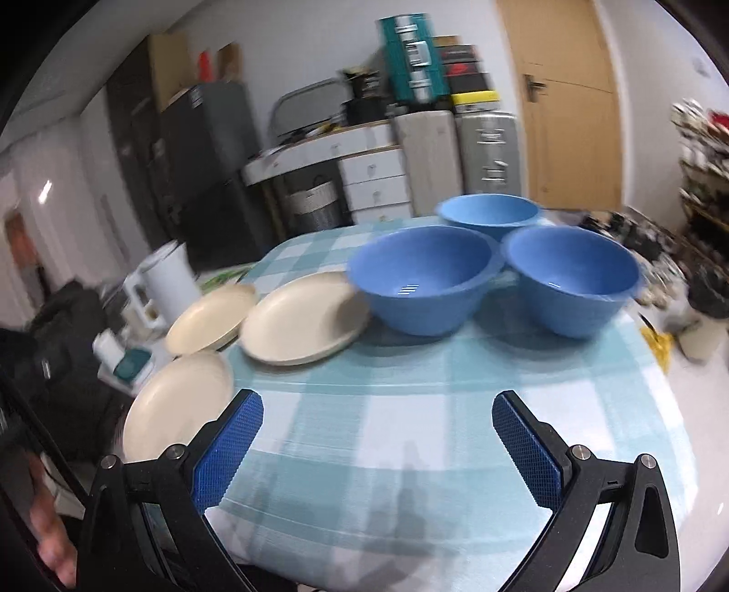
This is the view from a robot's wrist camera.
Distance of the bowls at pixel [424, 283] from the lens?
0.379 meters
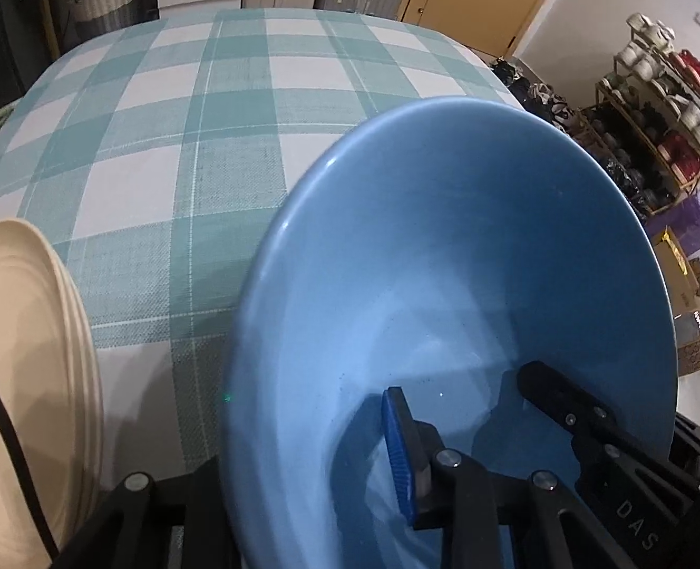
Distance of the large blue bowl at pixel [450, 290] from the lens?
0.139 meters
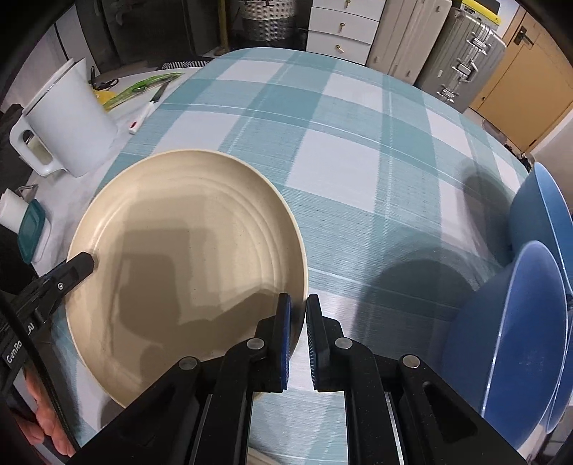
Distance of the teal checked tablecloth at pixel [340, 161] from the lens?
0.187 meters
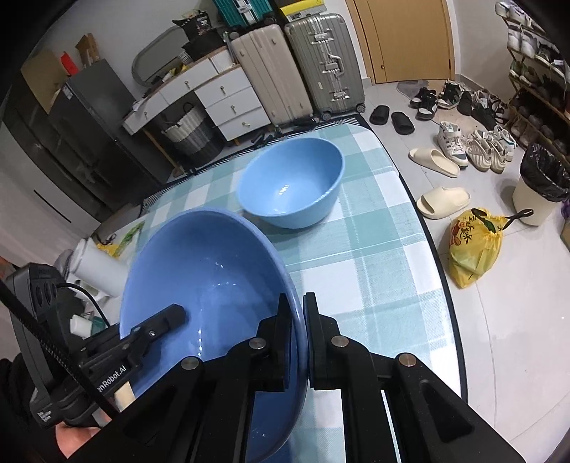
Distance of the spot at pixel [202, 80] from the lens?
0.964 meters
